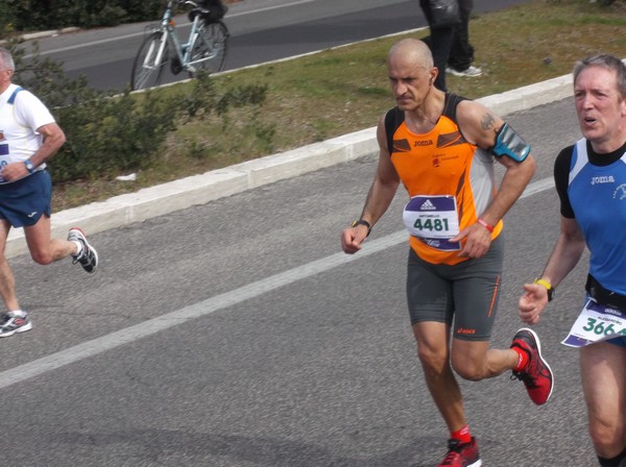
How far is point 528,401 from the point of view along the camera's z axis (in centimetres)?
570

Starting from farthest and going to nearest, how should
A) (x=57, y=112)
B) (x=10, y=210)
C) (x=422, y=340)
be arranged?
(x=57, y=112) > (x=10, y=210) > (x=422, y=340)

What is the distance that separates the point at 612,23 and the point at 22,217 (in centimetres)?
1188

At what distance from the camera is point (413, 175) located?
16.1 ft

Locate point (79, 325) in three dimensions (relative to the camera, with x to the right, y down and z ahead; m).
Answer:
(-1.43, 0.57, 7.19)

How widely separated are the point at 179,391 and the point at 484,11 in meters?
15.7

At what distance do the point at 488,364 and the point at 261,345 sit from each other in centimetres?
193

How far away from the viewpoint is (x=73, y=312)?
24.5 ft

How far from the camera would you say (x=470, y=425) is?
5.46 meters

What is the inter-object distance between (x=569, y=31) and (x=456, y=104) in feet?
39.8

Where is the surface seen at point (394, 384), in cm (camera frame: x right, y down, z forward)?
(42, 77, 597)

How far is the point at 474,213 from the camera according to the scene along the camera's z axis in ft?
16.1

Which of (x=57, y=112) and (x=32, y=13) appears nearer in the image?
(x=57, y=112)

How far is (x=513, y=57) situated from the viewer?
587 inches

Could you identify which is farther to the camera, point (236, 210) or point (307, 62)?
point (307, 62)

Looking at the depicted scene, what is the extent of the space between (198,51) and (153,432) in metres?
10.5

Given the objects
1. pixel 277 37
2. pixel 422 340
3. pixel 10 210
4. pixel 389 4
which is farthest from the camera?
pixel 389 4

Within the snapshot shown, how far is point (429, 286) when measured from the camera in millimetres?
4930

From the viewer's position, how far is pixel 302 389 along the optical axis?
234 inches

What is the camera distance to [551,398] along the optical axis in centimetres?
570

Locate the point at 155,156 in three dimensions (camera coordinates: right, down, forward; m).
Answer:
(-1.45, -0.71, 10.82)

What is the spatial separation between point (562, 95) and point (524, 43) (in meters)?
2.43

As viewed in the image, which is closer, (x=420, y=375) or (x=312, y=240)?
(x=420, y=375)
